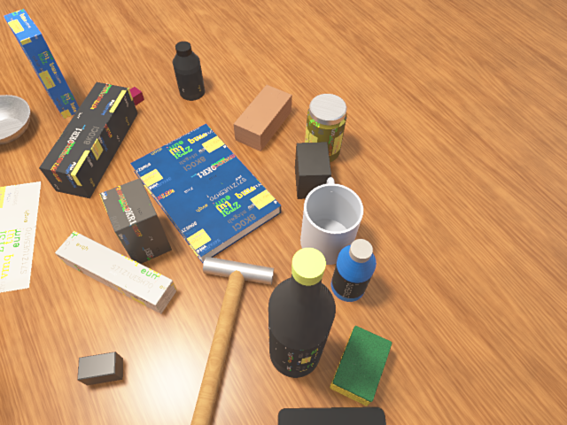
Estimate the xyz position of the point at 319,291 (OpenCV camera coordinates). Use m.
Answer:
(0.035, 0.078, 0.438)

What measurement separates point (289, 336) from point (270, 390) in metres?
0.190

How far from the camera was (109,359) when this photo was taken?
0.605 meters

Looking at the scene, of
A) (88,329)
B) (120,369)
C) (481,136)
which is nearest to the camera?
(120,369)

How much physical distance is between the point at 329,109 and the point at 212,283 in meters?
0.350

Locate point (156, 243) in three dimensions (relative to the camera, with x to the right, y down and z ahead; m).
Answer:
(-0.201, 0.050, 0.700)

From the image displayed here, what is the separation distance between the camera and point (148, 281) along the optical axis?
66.5cm

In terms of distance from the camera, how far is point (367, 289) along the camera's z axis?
707 mm

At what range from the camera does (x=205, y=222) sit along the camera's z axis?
2.424 feet

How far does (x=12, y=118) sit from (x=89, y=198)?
0.885ft

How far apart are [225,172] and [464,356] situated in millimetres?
489

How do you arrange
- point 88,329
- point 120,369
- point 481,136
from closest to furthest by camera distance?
point 120,369 < point 88,329 < point 481,136

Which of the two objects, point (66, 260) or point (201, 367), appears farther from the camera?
point (66, 260)

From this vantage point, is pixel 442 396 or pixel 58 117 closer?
pixel 442 396

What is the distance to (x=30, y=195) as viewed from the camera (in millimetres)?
790

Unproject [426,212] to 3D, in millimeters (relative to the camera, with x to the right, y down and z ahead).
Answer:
(255, -1, 788)

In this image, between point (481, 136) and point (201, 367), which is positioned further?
point (481, 136)

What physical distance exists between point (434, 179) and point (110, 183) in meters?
0.598

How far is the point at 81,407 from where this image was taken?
60.8 cm

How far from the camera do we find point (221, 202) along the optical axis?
2.497 ft

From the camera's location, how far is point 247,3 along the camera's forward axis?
1105 millimetres

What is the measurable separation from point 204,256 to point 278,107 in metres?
0.327

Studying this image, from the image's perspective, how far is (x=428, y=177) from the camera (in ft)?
2.718
